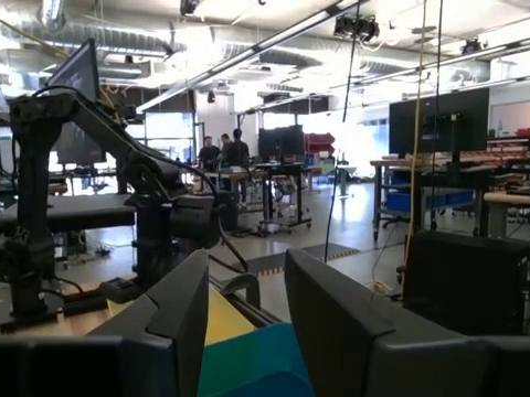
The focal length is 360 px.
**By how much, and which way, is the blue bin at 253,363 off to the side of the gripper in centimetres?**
Right 3.8 cm.

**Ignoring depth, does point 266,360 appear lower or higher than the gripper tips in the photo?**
Lower.

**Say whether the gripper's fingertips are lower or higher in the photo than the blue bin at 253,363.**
Higher.

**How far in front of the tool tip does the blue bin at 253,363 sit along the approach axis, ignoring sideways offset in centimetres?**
About 28.0 cm.

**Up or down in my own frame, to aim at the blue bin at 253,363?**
Down.

